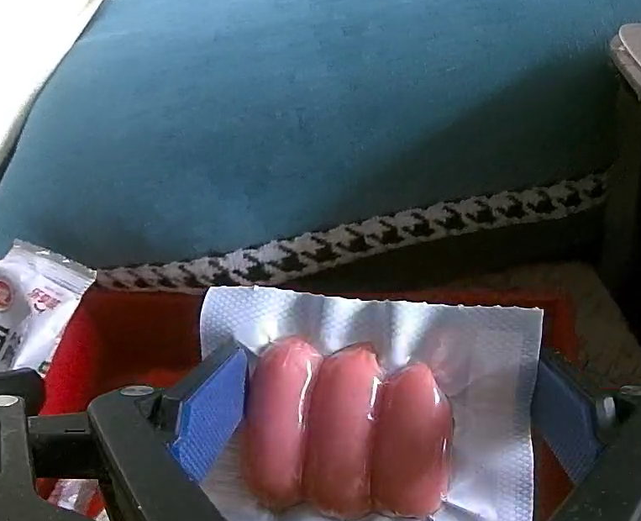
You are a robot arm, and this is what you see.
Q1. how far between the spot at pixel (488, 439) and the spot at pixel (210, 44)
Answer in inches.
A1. Close to 9.8 inches.

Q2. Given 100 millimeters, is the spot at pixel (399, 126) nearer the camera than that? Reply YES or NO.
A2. NO

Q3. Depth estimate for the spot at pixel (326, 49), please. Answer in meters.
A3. Estimated at 0.287 meters.

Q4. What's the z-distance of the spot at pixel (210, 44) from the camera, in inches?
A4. Roughly 12.0 inches.

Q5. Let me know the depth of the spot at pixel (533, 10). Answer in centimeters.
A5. 27.2 centimeters, roughly.

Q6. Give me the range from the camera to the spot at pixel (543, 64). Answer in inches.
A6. Estimated at 10.7 inches.

